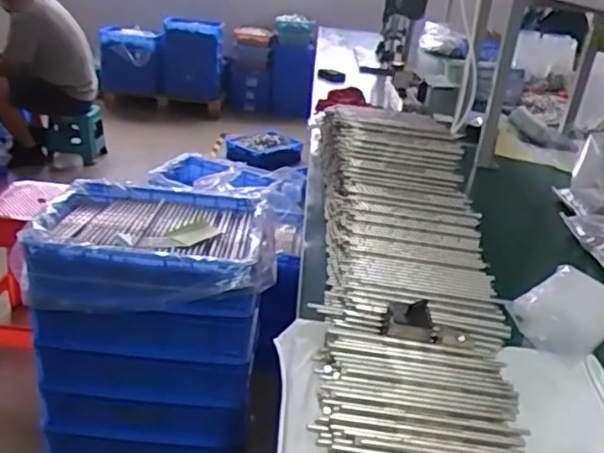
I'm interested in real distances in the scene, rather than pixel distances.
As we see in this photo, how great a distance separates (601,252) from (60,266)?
969 mm

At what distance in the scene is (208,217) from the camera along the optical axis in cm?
126.0

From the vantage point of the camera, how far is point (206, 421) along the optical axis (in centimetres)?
118.9

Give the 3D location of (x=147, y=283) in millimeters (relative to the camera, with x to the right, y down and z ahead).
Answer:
(-265, 98, 1047)

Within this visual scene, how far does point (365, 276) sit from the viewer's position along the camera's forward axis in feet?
2.989

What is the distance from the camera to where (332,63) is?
109.92 inches

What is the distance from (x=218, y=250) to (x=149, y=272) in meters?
0.135

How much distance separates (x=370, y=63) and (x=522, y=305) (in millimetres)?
2057

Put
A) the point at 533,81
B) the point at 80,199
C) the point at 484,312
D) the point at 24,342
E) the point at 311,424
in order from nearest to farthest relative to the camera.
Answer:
the point at 311,424
the point at 484,312
the point at 80,199
the point at 24,342
the point at 533,81

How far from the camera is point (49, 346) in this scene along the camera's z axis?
3.667 ft

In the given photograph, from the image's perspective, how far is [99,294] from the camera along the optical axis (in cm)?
105.3

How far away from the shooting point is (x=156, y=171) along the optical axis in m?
2.110

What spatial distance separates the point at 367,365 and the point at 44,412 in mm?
768

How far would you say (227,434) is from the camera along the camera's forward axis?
119.8 centimetres

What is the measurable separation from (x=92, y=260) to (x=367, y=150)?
1.759ft

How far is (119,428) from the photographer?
1212 mm

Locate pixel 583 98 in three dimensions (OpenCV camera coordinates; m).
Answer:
(0.807, -0.366, 1.772)

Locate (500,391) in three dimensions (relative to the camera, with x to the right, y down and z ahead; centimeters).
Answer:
(23.9, 19.9, 73.9)

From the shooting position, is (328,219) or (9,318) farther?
(9,318)

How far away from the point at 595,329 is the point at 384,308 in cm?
33.9

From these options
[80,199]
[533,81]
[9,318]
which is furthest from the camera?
[533,81]

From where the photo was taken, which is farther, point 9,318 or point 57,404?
point 9,318
